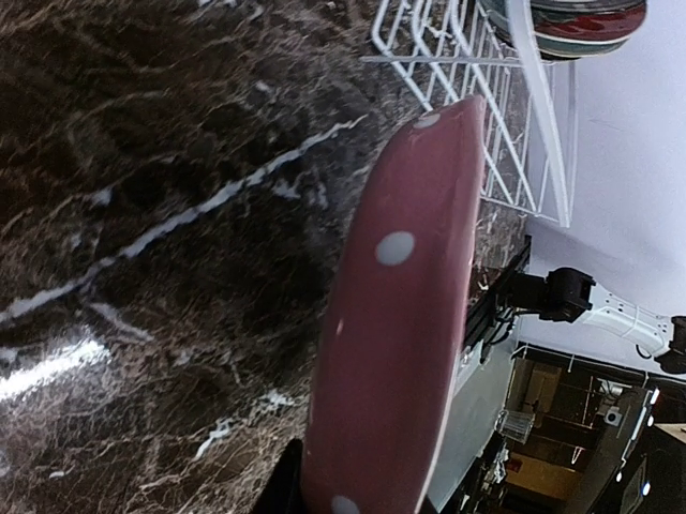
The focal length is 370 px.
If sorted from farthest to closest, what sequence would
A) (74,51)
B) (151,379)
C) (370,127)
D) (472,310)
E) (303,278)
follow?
1. (472,310)
2. (370,127)
3. (303,278)
4. (151,379)
5. (74,51)

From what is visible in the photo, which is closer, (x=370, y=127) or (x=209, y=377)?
(x=209, y=377)

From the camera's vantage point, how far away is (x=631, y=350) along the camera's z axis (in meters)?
0.607

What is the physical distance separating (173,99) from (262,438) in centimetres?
19.3

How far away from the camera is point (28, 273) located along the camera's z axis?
0.100 metres

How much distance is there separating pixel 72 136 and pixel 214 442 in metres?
0.165

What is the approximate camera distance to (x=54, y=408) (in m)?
0.110

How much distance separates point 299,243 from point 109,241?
0.105 metres

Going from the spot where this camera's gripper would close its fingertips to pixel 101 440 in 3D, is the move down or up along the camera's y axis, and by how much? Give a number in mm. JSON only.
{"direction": "down", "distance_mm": 27}

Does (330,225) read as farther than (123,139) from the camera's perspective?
Yes

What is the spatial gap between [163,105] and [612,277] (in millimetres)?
868

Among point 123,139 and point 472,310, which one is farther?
point 472,310

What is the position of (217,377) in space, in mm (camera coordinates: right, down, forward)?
(-60, 60, 175)

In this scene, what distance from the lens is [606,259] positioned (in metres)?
0.654

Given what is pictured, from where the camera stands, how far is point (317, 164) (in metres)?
0.206

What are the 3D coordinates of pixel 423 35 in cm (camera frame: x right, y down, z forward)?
(7.9, -19.5, 27.6)

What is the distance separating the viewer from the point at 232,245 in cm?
17.1

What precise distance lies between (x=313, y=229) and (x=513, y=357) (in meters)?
0.806

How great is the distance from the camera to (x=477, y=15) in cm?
35.5

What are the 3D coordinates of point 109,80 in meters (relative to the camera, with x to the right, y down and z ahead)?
(-0.086, -0.068, 0.111)

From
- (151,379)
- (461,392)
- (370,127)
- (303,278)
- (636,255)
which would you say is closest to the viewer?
(151,379)

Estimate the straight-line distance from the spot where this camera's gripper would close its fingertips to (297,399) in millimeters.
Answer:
141

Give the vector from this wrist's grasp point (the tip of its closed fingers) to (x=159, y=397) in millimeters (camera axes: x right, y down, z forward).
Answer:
(-84, 11, 57)

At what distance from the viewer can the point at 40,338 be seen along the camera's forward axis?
106mm

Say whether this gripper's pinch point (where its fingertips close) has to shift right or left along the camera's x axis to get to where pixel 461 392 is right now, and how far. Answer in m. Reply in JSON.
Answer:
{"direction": "right", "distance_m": 0.192}

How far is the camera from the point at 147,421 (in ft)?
0.476

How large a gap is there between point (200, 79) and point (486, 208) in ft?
1.327
